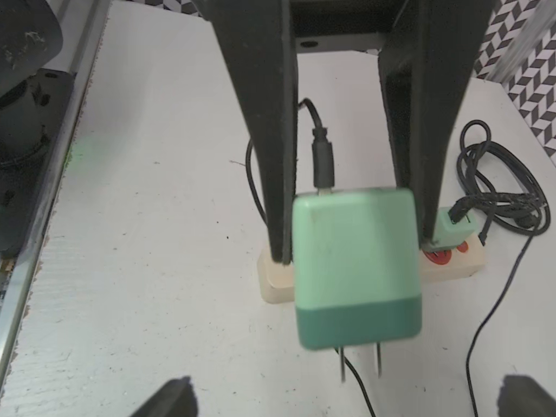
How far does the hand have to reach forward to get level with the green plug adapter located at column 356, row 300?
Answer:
1.7cm.
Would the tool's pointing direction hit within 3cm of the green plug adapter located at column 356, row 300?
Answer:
Yes.
